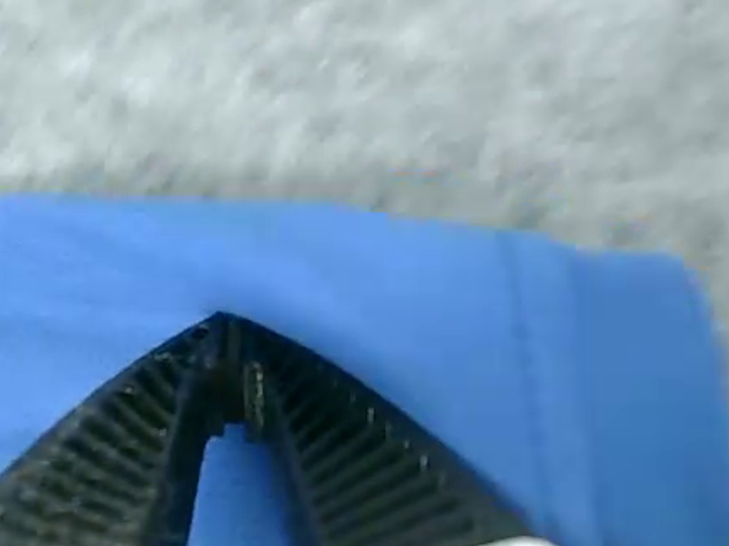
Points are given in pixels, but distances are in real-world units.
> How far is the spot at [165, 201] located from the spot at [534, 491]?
7.5 cm
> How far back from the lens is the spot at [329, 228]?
12.5 cm
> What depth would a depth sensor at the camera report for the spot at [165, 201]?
12.7 cm
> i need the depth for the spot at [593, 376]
12.4 cm
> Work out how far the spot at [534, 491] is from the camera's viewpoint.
12.3 cm
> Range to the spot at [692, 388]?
12.7 cm
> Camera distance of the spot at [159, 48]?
12.6 cm
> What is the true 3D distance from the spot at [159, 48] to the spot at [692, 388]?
10.3 cm
